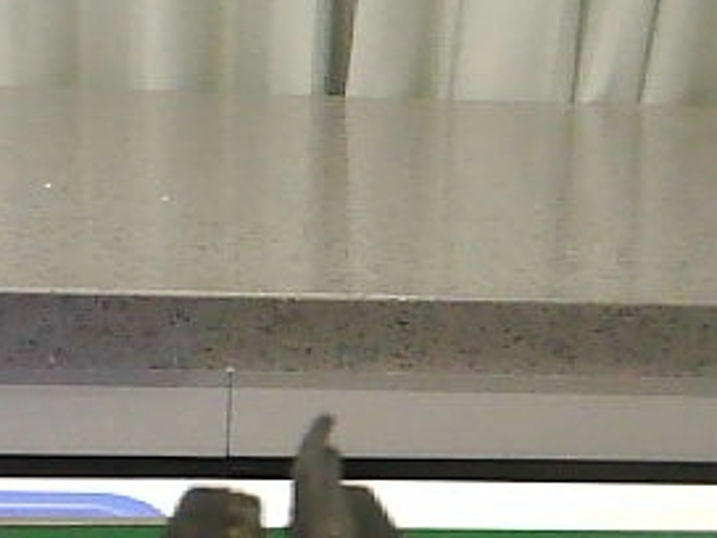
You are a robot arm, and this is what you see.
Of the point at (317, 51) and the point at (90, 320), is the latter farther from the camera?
Nope

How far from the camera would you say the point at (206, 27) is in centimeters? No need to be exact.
117 centimetres

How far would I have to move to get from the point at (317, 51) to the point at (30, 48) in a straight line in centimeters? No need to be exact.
26 centimetres

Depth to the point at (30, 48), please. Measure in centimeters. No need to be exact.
117 centimetres

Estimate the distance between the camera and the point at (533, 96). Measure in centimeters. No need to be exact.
119 centimetres

